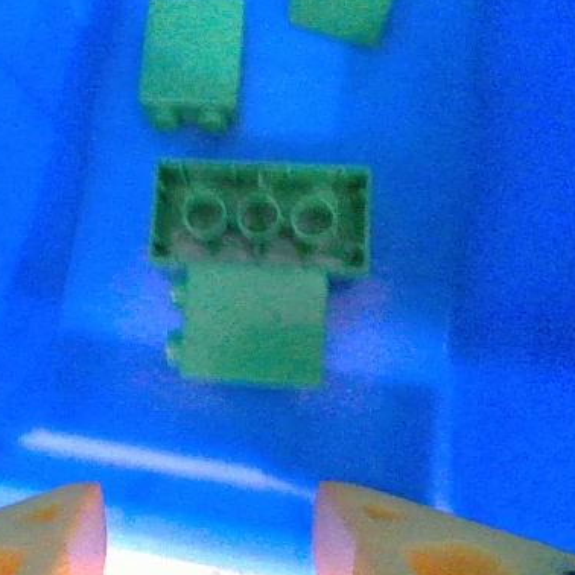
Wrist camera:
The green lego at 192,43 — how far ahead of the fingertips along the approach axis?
139 millimeters
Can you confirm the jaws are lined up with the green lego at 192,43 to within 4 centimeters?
nope
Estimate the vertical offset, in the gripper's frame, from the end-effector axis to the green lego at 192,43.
up 60 millimeters
